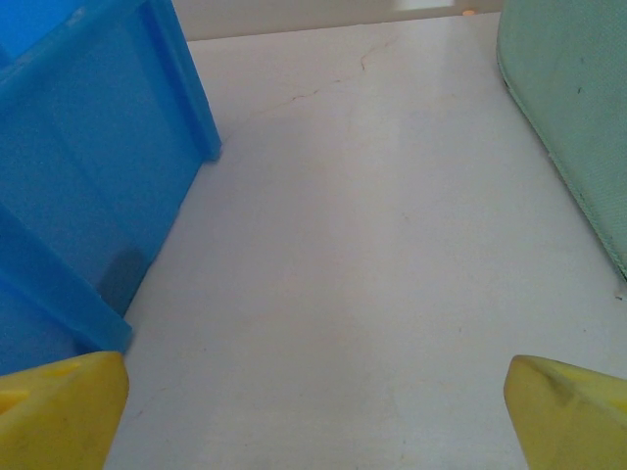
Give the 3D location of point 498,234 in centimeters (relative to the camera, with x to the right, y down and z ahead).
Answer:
(9.4, 0.0, 19.3)

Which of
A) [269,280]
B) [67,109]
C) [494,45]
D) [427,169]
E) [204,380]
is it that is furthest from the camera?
[494,45]

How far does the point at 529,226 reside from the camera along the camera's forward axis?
0.193 metres

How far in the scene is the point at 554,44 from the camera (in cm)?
20.6

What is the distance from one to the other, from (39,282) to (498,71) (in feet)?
1.016

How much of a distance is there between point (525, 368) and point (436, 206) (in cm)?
13.3

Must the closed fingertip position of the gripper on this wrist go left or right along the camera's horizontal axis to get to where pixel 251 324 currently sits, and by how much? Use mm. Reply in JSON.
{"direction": "left", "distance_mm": 29}

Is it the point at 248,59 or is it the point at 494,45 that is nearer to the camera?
the point at 494,45

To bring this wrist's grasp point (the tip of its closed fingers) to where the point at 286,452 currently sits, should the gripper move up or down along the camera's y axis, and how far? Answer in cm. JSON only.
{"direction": "down", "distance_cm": 4.8}

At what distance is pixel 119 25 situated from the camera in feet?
0.540

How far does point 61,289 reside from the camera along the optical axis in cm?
13.7

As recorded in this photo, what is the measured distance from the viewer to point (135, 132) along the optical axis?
184mm

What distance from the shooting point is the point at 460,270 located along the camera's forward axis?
182mm

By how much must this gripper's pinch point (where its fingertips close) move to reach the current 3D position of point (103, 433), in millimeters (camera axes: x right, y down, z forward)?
(-48, 11, -9)

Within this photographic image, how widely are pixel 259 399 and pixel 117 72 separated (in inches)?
6.00

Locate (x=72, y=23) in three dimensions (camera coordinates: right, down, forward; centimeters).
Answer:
(-8.9, -7.8, 14.1)

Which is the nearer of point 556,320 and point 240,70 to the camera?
point 556,320

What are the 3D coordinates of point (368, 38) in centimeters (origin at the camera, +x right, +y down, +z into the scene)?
(5.1, -17.6, 34.2)

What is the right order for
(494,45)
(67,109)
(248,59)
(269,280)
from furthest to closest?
(248,59) > (494,45) > (269,280) > (67,109)

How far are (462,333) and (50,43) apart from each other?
0.192 metres

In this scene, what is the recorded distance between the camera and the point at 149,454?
0.488 ft

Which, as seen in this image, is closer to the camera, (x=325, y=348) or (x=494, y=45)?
(x=325, y=348)

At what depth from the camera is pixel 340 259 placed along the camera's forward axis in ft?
0.642

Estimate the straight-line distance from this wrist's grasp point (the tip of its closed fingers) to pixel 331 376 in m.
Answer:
0.070

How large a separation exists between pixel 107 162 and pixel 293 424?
0.440 feet

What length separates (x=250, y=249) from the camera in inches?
8.17

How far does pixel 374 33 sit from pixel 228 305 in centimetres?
28.8
